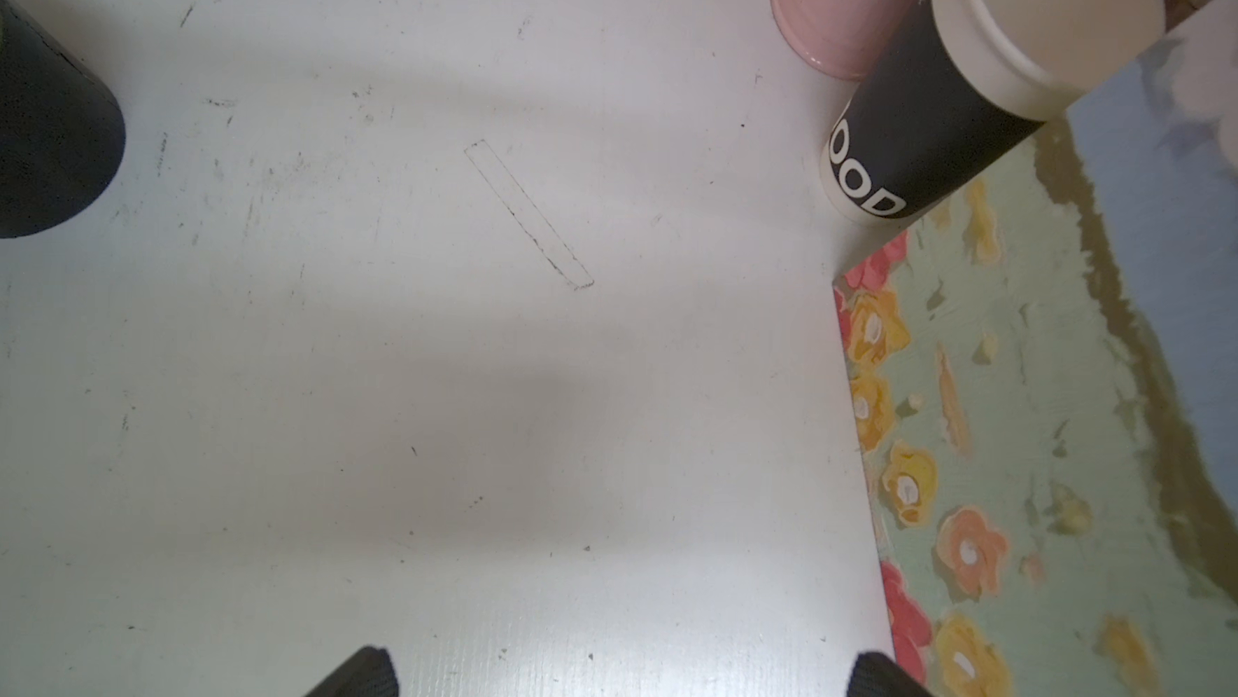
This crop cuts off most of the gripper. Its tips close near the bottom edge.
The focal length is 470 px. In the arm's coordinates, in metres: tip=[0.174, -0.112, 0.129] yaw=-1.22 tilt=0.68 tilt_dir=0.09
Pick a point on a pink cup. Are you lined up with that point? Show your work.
Pink cup: at (837, 30)
Where the gripper would land if lowered straight down: (563, 586)
Error right in the image ≈ 0.147 m
Error up in the image ≈ 0.280 m
Image right, in the arm's axes = (cos(yaw), sin(yaw)) = (cos(-1.22), sin(-1.22)) = (0.344, -0.939)
Image up, in the arm's axes = (-sin(yaw), cos(yaw)) = (0.939, 0.344)
Move = error right × image right + error up × image up = 0.147 × (0.344, -0.939) + 0.280 × (0.939, 0.344) = (0.313, -0.042) m
Goal = tip + move = (0.174, -0.112) + (0.313, -0.042) = (0.487, -0.154) m
Length of the move = √(0.313² + (-0.042)²) = 0.316 m
Lined up (within 0.02 m)? 0.316 ≥ 0.02, so no
